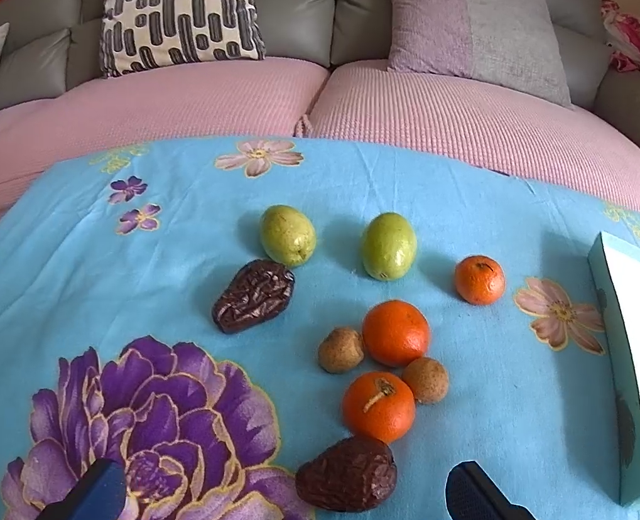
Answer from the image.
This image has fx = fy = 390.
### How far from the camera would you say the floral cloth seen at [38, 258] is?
26.9 cm.

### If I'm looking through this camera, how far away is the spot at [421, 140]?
46.7 cm.

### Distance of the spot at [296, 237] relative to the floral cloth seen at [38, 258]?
22.4 cm.

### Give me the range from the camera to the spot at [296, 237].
25.9 cm.

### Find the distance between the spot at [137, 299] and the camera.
24.1 cm.

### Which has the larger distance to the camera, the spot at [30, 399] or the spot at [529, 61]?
The spot at [529, 61].

